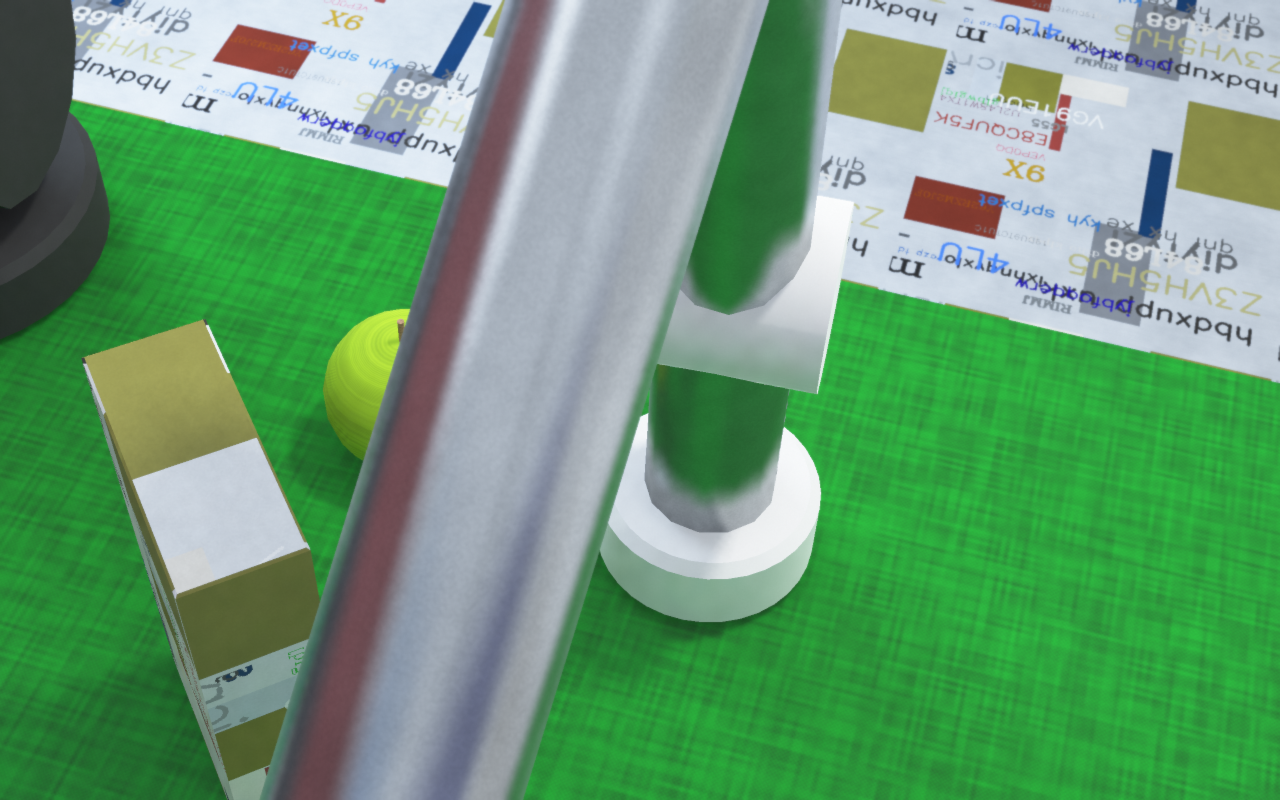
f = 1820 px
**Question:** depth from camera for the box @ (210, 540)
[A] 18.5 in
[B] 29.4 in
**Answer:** [A]

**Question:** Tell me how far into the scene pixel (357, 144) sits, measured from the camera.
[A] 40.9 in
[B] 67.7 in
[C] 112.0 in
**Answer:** [B]

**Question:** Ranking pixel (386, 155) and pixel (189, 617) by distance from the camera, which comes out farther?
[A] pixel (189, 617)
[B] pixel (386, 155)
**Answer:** [B]

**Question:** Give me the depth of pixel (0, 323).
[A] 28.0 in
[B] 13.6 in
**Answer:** [A]

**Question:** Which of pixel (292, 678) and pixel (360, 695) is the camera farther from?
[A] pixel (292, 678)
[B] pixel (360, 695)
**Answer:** [A]

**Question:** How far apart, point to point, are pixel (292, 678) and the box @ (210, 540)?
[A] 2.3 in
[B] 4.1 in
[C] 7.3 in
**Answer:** [A]

